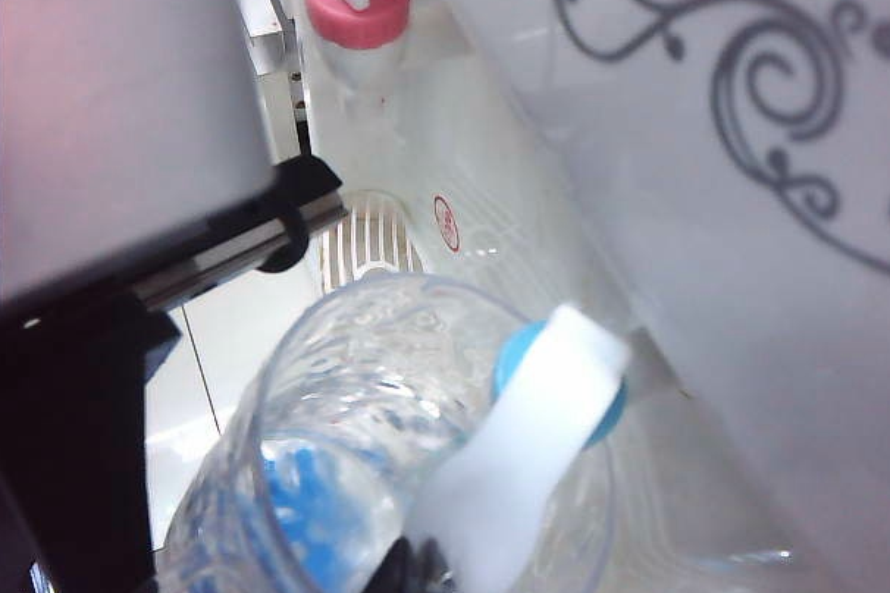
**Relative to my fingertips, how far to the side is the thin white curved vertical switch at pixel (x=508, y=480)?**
Right 0.014 metres.

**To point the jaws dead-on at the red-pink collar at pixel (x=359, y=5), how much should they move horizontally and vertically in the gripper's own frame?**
Left 0.019 metres, up 0.056 metres.

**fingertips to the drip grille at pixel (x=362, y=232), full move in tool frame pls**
Left 0.055 metres, down 0.082 metres, forward 0.253 metres.

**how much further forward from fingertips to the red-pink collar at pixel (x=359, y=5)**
Approx. 0.099 metres.

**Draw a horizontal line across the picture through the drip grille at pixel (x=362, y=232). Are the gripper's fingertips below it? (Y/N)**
Y.

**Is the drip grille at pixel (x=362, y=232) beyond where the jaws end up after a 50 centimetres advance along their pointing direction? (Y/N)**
N.

